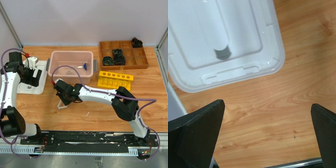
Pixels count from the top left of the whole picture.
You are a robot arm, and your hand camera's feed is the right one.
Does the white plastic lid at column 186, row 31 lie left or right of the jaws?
Left.

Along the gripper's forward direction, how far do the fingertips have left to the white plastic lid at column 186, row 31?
16.3 centimetres.

